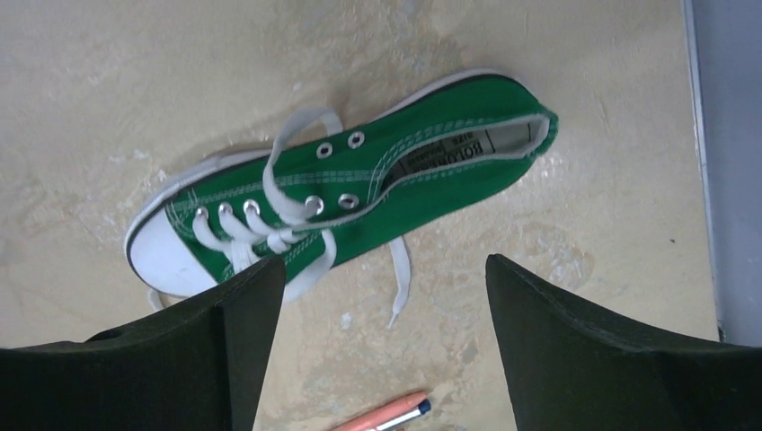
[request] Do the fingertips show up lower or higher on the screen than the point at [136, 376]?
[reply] In the camera image, the fingertips appear higher than the point at [136, 376].
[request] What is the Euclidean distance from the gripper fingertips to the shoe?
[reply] The Euclidean distance from the gripper fingertips to the shoe is 5 centimetres.
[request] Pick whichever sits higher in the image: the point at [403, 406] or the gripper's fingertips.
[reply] The gripper's fingertips are higher in the image.
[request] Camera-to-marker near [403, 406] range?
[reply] The marker near [403, 406] lies at roughly 32 centimetres from the camera.
